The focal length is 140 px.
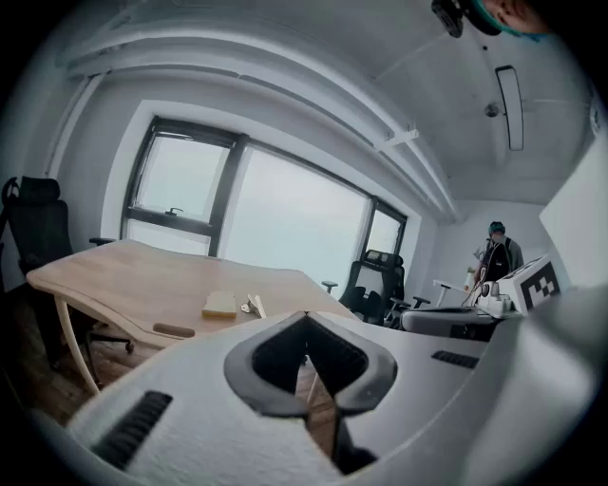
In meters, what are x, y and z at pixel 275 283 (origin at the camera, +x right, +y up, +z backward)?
(-0.160, -0.236, -0.789)

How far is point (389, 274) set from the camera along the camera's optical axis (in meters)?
1.27

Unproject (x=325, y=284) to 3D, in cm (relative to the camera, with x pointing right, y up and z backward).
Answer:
(16.7, -33.2, -108.9)

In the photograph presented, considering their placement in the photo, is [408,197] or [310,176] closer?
[310,176]

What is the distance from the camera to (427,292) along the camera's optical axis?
7.361ft

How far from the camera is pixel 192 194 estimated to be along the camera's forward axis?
3.441 feet

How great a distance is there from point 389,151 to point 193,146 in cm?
179.9

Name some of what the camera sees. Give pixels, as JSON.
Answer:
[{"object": "person", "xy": [515, 252]}]

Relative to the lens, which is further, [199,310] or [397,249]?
[397,249]

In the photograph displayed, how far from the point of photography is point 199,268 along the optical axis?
67.8cm

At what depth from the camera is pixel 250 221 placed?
1.30m

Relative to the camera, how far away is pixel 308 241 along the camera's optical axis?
1559mm

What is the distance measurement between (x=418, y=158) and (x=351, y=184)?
0.78m

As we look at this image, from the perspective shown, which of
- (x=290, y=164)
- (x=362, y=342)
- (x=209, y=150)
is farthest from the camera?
(x=290, y=164)

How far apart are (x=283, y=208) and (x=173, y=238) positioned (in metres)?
1.08

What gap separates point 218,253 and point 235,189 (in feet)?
2.03

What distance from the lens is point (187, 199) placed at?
104.0 cm

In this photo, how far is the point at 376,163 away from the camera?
4.487 ft
